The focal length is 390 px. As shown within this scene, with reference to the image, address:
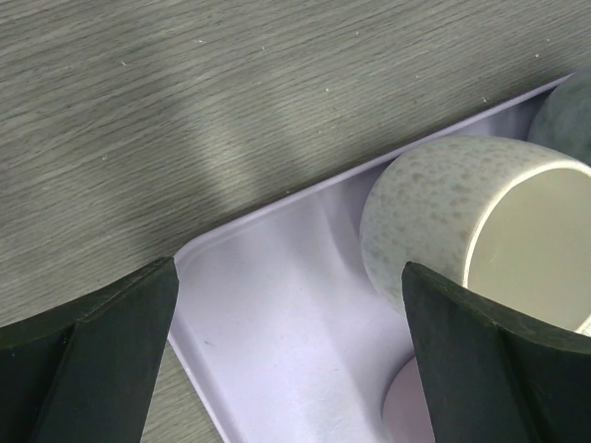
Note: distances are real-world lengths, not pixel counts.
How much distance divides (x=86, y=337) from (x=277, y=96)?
0.145m

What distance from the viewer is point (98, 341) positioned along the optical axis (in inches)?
3.49

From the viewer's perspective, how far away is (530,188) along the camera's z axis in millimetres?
173

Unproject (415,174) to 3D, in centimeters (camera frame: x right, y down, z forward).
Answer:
(5.0, -2.0, 16.3)

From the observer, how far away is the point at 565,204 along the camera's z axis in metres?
0.164

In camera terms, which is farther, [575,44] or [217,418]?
[575,44]

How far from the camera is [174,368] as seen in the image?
203 millimetres

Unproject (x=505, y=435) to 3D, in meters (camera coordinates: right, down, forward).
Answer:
(0.042, 0.043, 0.078)

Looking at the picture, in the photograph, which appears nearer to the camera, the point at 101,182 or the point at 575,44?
the point at 101,182

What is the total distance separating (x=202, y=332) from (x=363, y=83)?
0.510 ft

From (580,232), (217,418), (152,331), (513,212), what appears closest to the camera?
(152,331)

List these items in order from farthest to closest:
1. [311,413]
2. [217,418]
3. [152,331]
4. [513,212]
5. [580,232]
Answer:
[311,413] > [217,418] > [513,212] > [580,232] > [152,331]

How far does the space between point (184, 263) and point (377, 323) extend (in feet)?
0.390

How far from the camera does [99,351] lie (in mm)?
89

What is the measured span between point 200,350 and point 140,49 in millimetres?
149

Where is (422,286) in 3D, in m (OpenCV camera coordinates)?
(0.041, 0.021, 0.126)

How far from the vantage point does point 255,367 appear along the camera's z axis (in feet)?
0.705

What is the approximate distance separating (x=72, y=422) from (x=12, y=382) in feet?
0.076

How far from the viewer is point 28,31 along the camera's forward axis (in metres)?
0.159

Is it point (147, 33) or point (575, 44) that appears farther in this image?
point (575, 44)

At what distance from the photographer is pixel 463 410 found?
9.5 cm

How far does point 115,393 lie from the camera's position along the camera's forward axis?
0.320ft

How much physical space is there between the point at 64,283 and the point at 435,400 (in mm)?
165
